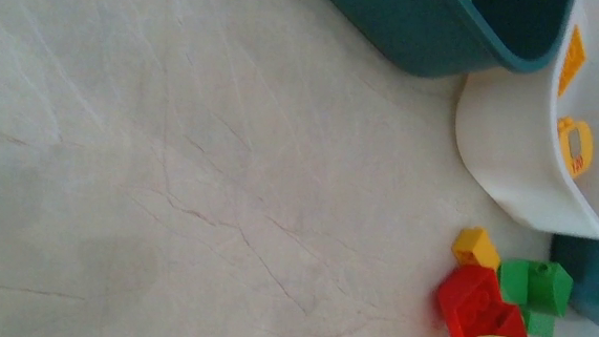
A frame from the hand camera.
**Question:** how wide would u say the green lego at (x=551, y=283) is
**Answer:** 32 mm

**Question:** nearer the camera? the green lego at (x=551, y=283) or the white container at (x=509, y=112)
**Answer:** the white container

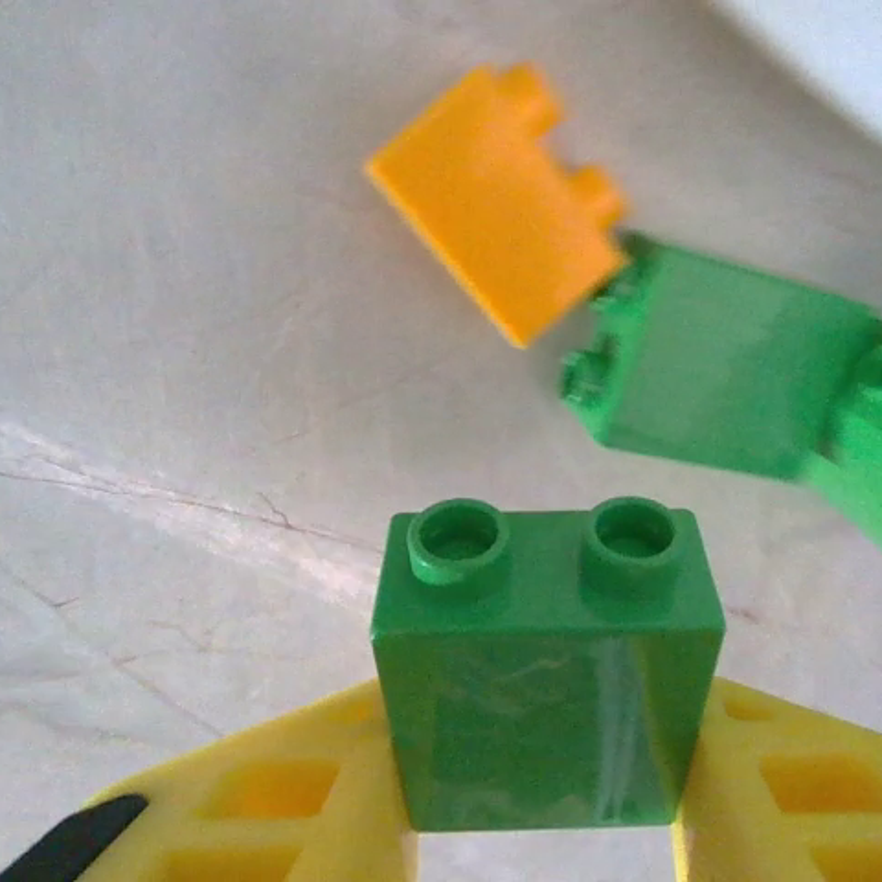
**Question:** nearer the camera? the green lego at (x=546, y=642) or the orange-yellow lego at (x=519, y=225)
**Answer:** the green lego

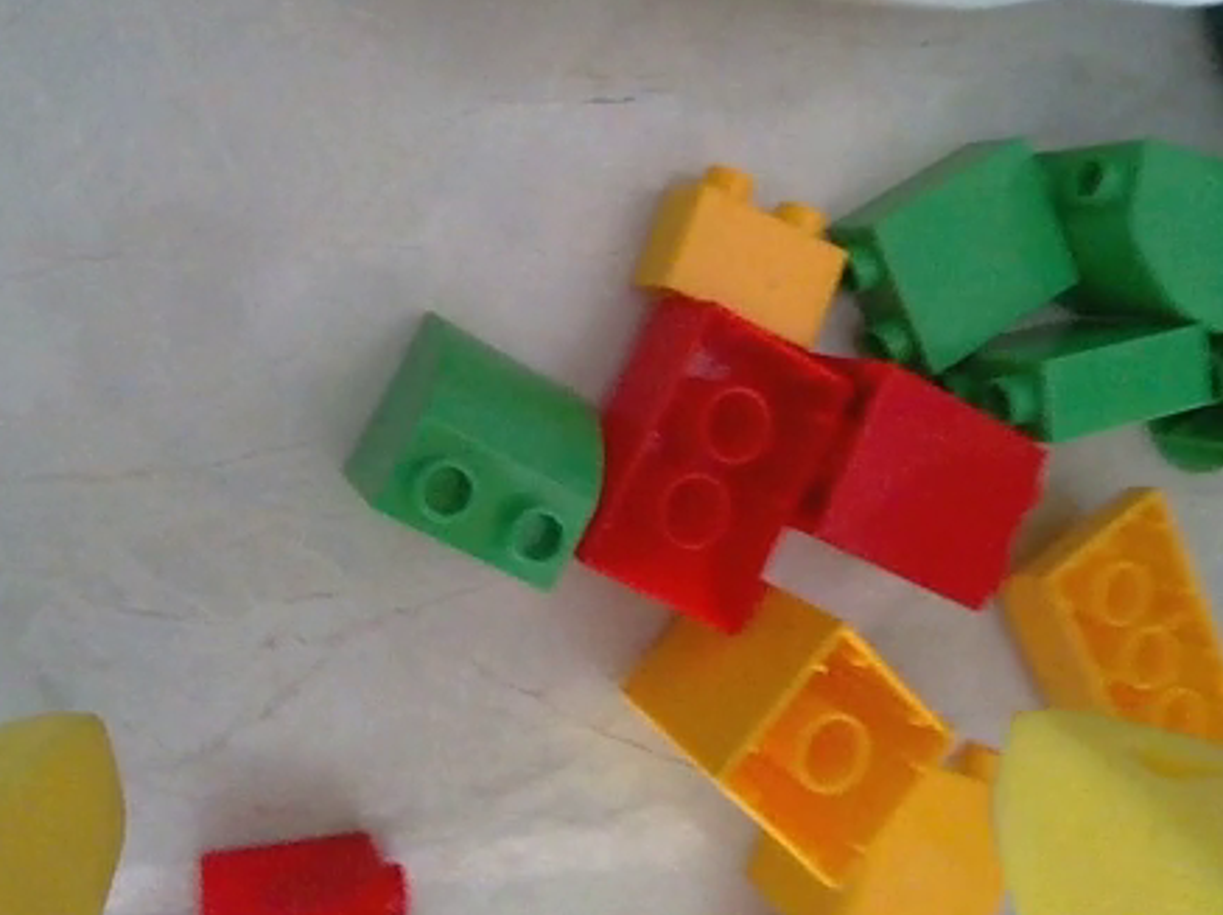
**Question:** nearer the camera? the green lego at (x=958, y=253) or the green brick at (x=479, y=451)
**Answer:** the green brick

